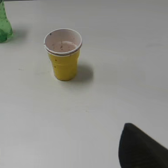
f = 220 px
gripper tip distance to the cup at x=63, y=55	27.1 centimeters.
